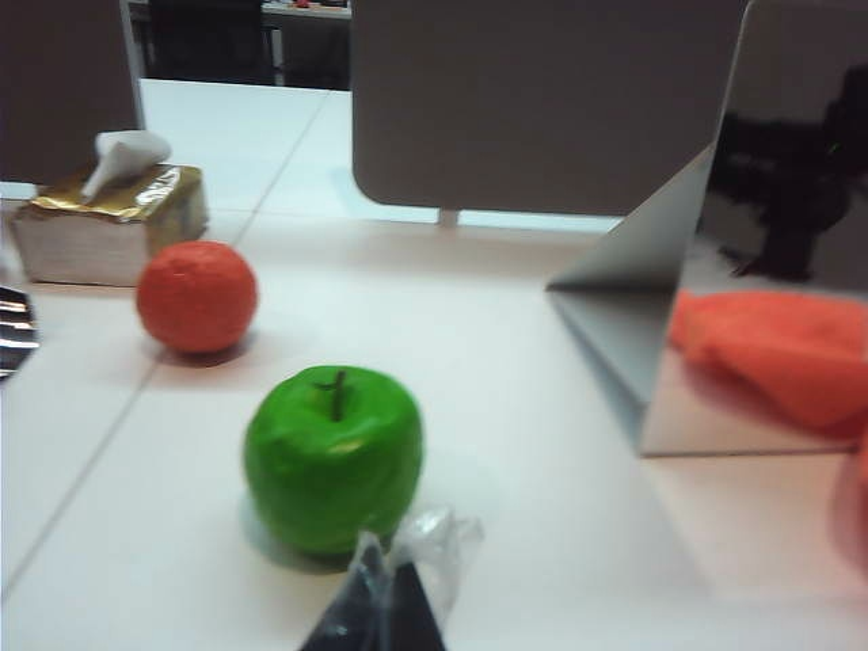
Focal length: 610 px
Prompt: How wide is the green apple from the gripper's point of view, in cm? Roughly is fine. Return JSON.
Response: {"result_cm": 8}

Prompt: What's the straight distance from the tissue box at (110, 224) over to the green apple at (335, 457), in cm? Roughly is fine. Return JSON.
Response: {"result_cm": 32}

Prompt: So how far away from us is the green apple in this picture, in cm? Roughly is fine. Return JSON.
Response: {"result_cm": 24}

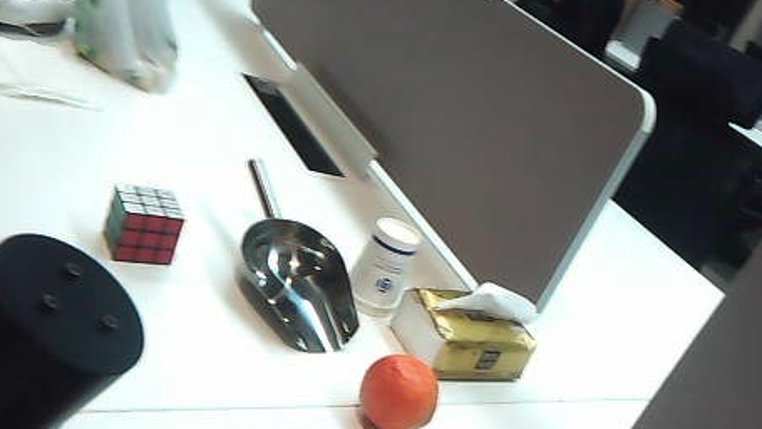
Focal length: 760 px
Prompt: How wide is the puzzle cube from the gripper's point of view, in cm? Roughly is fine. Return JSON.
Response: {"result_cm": 7}

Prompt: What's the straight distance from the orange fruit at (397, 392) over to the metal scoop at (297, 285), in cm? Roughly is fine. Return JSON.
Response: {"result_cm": 20}

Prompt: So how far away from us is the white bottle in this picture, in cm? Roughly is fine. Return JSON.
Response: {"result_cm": 86}

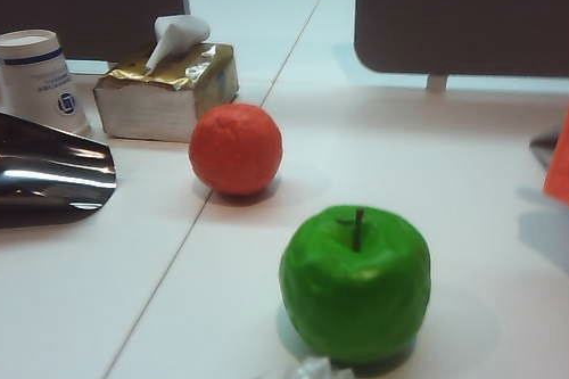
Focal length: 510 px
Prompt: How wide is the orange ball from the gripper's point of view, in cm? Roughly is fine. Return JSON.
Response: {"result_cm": 7}

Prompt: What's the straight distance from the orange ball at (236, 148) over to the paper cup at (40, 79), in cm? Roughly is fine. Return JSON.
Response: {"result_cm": 22}

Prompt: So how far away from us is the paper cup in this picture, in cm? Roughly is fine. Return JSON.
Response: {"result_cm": 46}

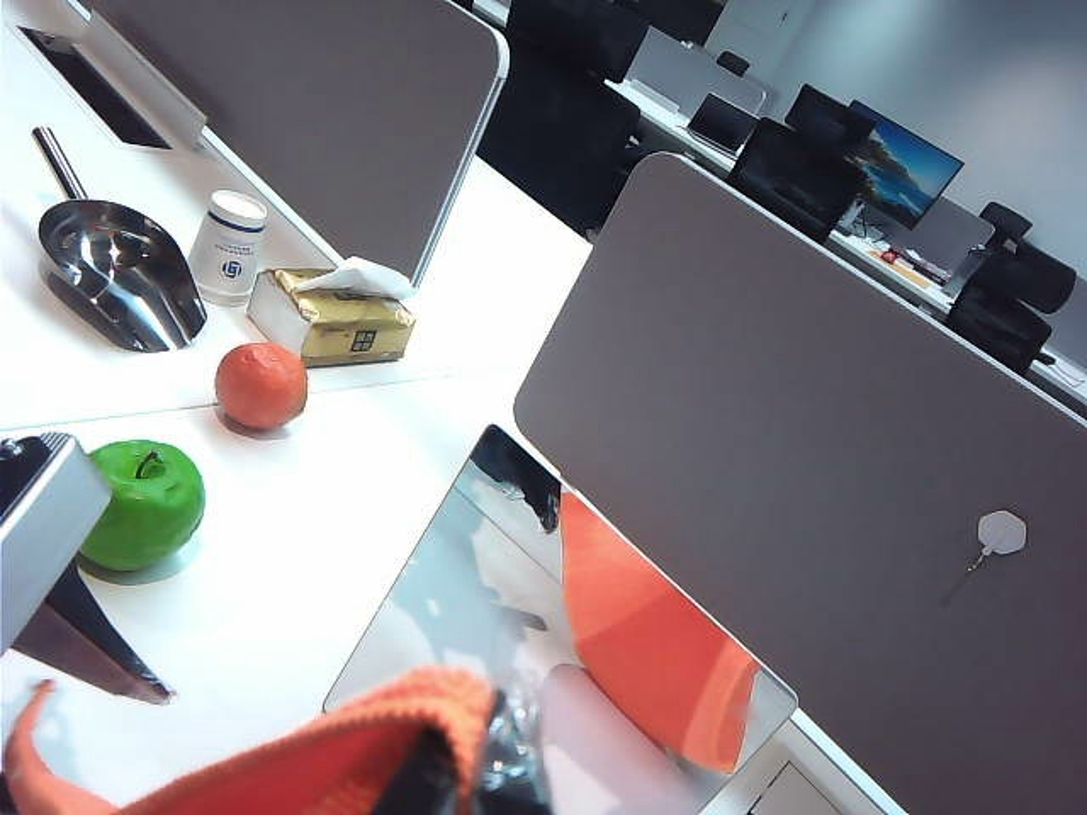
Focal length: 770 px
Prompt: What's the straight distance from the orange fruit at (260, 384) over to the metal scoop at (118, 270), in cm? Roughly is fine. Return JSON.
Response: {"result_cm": 21}

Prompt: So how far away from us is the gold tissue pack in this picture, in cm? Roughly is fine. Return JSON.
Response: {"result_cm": 77}

